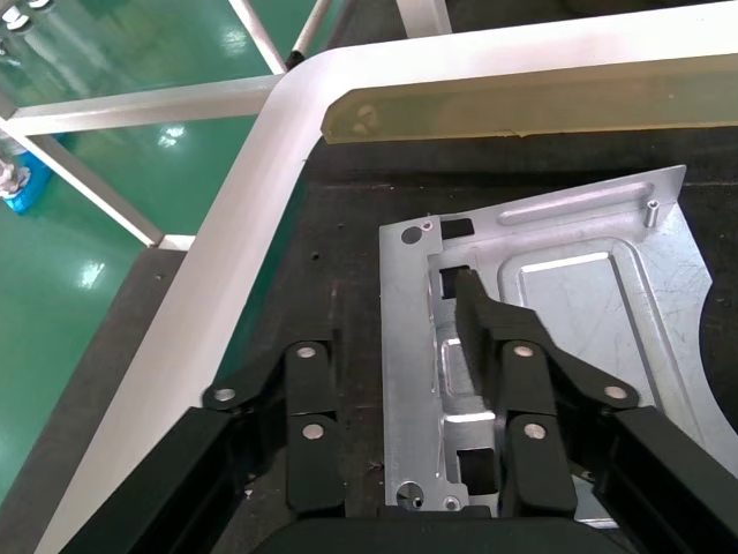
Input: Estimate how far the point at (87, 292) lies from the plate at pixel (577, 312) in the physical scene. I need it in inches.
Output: 60.7 inches.
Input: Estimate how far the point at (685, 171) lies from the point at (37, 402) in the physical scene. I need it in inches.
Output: 59.5 inches.
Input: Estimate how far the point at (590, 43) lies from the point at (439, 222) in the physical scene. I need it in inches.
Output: 6.9 inches.
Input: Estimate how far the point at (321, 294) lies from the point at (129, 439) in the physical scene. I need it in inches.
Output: 5.2 inches.
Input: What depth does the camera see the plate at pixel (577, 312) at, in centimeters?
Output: 18.3 centimeters.
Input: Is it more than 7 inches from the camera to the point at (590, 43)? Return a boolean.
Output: True
